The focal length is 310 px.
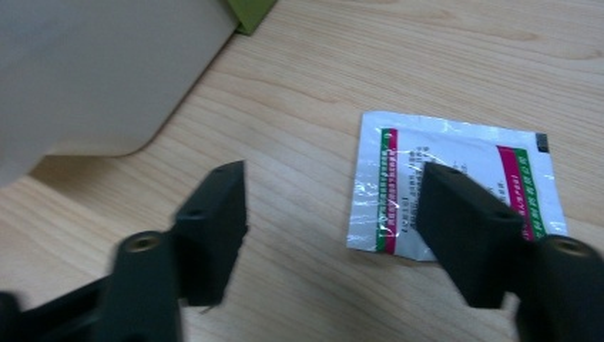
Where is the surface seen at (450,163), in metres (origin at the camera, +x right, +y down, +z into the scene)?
(0.064, -0.003, 0.132)

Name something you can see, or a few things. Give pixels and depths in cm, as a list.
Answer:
- white sachet [428, 143]: 13.7 cm

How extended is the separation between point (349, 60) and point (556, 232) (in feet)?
0.402

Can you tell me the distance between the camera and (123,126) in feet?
0.416

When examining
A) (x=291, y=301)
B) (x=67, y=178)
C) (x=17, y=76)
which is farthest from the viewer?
(x=67, y=178)

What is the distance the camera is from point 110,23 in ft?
0.347

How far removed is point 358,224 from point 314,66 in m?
0.093

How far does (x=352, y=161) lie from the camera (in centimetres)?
14.0

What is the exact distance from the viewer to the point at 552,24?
0.182 metres

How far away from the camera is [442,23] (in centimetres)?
18.5

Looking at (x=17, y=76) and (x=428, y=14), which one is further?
(x=428, y=14)

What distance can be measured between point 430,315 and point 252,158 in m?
0.094

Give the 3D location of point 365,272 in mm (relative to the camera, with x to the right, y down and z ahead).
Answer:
(24, 39, 117)

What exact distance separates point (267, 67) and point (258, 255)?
4.02 inches

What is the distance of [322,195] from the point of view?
13.2 cm

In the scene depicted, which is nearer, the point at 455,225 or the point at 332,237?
the point at 455,225

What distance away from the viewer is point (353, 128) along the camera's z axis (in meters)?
0.149

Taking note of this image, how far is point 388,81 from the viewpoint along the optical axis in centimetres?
16.3
